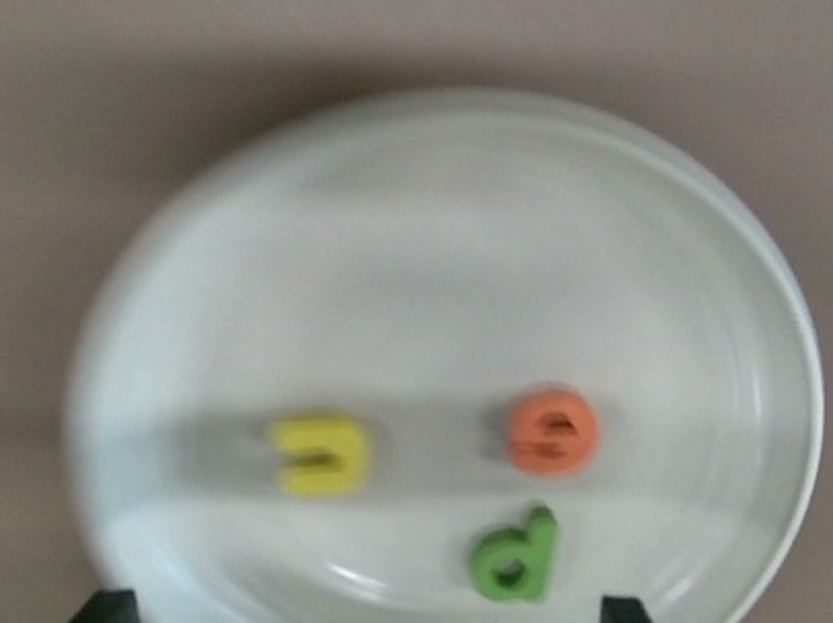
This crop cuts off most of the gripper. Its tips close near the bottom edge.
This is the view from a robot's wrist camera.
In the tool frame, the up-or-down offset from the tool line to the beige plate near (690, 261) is 7.1 centimetres up.
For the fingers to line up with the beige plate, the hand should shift 8.2 centimetres right.
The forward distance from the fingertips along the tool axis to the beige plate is 5.6 centimetres.
